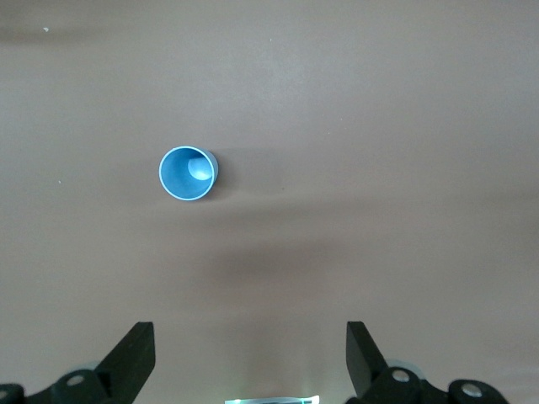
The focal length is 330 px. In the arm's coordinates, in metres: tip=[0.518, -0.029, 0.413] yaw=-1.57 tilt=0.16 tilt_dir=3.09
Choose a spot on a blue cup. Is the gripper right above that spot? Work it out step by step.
Blue cup: pixel (188, 168)
Going straight down, the gripper lands at: (268, 182)
Error right in the image: about -0.139 m
Error up in the image: about 0.027 m
Image right, in the arm's axes = (cos(yaw), sin(yaw)) = (cos(-1.57), sin(-1.57)) = (0.001, -1.000)
Image up, in the arm's axes = (-sin(yaw), cos(yaw)) = (1.000, 0.001)
Move = error right * image right + error up * image up = -0.139 * (0.001, -1.000) + 0.027 * (1.000, 0.001) = (0.027, 0.139) m
Goal = tip + move = (0.518, -0.029) + (0.027, 0.139) = (0.545, 0.110) m
Length of the move = sqrt(0.027^2 + 0.139^2) = 0.142 m
Lined up (within 0.02 m)? 0.142 >= 0.02, so no
